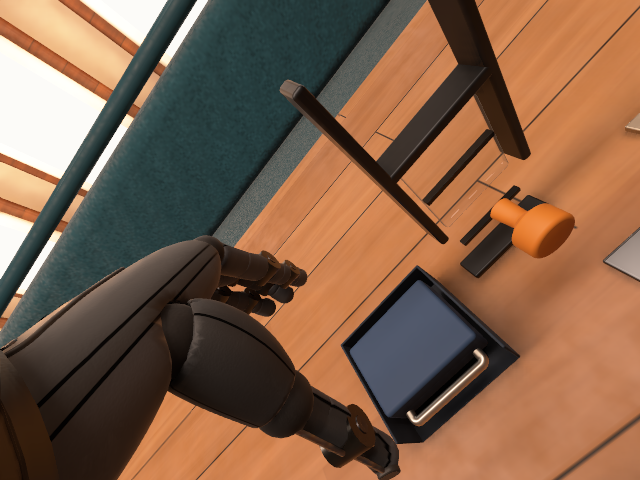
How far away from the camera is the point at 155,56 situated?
1232 millimetres

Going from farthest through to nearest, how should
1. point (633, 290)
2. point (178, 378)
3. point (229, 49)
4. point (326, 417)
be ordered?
point (229, 49), point (633, 290), point (326, 417), point (178, 378)

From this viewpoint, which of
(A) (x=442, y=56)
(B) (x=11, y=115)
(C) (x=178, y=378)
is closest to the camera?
(C) (x=178, y=378)

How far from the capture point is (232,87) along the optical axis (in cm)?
135.8

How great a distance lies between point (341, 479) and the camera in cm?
39.4

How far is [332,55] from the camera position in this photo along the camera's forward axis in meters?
1.46

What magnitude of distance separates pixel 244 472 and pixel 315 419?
1.815ft

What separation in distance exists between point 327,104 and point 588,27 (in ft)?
3.67

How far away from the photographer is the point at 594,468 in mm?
255

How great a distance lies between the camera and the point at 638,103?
34.2cm

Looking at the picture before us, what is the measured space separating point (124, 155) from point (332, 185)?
1160 mm

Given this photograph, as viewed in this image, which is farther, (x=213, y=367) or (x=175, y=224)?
(x=175, y=224)

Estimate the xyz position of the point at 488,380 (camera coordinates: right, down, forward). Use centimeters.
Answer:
(18.5, 15.4, 32.8)

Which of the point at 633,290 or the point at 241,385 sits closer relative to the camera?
the point at 241,385

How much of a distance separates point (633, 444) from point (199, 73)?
5.136ft

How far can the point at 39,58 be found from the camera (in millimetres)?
1485

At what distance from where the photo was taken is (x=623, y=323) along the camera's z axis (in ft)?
0.91

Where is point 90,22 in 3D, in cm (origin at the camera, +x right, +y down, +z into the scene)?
(-114.7, -108.7, 149.2)

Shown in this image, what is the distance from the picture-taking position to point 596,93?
14.84 inches

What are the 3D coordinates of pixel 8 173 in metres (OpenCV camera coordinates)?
(-1.859, -0.397, 1.782)

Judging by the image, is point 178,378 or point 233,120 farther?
point 233,120

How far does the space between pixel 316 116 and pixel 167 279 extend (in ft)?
0.46

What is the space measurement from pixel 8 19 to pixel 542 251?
7.793ft
